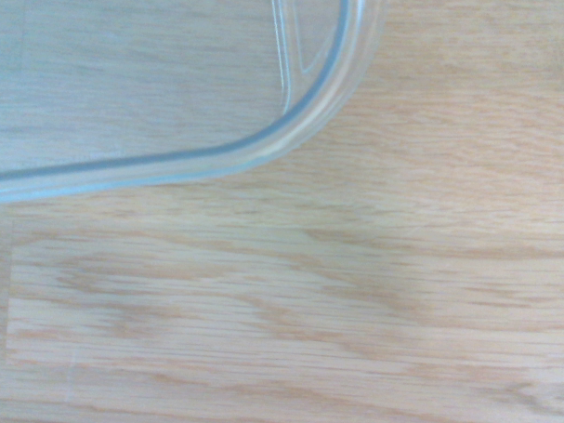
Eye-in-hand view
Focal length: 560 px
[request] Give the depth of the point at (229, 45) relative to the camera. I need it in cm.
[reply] 21.0
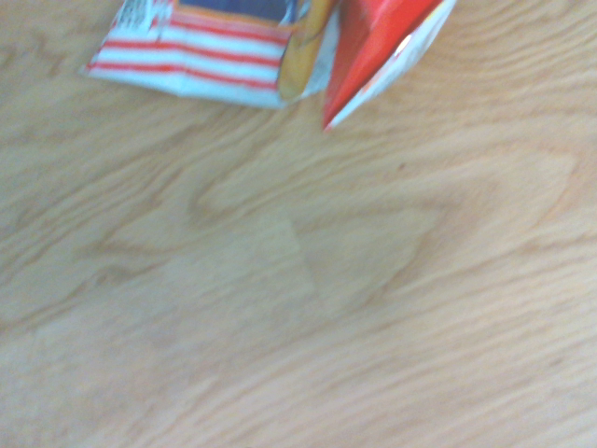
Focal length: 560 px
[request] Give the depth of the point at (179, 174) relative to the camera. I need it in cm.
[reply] 25.0
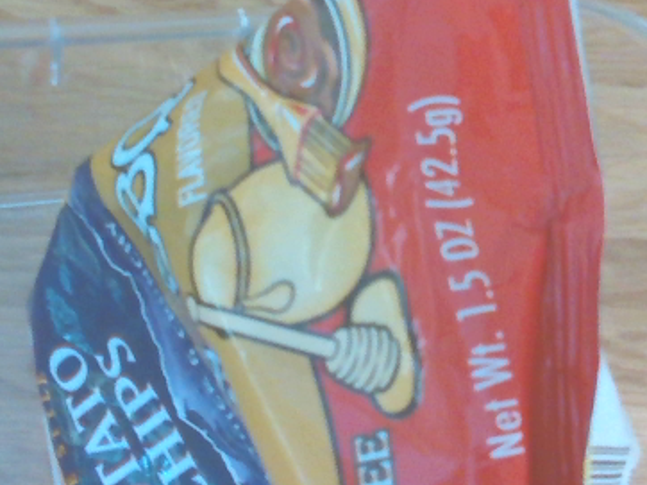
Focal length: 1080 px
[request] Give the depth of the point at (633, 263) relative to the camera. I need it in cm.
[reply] 33.3
